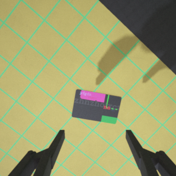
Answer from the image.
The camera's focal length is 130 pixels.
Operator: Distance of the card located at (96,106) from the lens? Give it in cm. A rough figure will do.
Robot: 25 centimeters
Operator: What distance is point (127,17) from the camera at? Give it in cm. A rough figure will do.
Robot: 23 centimeters
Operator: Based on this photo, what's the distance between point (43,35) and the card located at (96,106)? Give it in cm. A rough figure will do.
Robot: 16 centimeters
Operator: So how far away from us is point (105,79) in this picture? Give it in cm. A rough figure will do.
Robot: 24 centimeters
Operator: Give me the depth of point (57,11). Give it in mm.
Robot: 227 millimeters
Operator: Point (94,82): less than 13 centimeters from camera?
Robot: no
